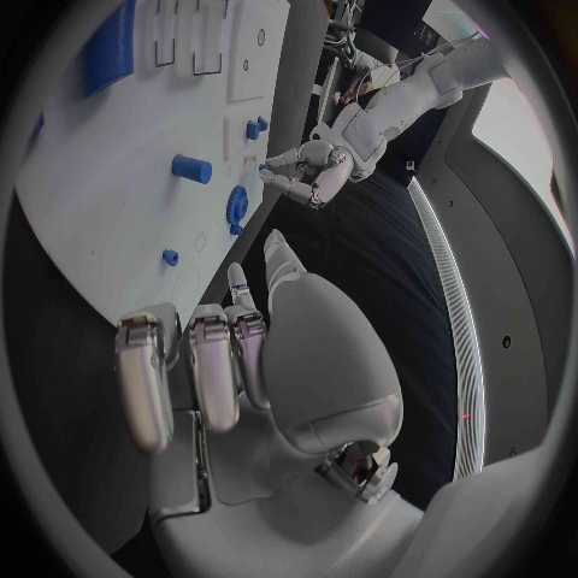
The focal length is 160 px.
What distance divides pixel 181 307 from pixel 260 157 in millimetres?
292

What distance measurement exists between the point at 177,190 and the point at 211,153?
0.065 metres

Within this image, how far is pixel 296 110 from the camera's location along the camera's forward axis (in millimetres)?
411

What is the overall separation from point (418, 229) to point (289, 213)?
1833 millimetres

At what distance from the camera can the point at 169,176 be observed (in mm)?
114

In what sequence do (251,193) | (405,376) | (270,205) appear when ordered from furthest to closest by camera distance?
(405,376) → (270,205) → (251,193)

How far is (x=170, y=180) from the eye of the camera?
11.7cm

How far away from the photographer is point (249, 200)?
13.59 inches

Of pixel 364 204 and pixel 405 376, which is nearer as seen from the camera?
pixel 405 376

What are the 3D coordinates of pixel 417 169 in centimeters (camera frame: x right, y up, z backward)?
(240.4, 174.2, -204.6)

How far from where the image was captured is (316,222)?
3.543 ft

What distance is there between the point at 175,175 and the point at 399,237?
69.82 inches

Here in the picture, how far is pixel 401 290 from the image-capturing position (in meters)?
0.996

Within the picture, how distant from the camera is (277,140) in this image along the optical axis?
376 mm

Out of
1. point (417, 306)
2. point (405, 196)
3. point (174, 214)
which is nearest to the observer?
point (174, 214)

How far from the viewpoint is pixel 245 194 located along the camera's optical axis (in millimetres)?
281

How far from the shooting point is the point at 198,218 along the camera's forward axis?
18.7cm

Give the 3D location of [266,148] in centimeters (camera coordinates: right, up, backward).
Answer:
(-4.3, 26.3, -32.4)

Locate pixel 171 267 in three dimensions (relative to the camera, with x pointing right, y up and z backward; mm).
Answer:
(-134, 20, -164)

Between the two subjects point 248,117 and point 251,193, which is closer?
point 248,117

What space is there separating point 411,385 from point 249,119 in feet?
3.697

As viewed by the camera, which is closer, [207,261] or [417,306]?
[207,261]

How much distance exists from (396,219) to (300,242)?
138.6cm
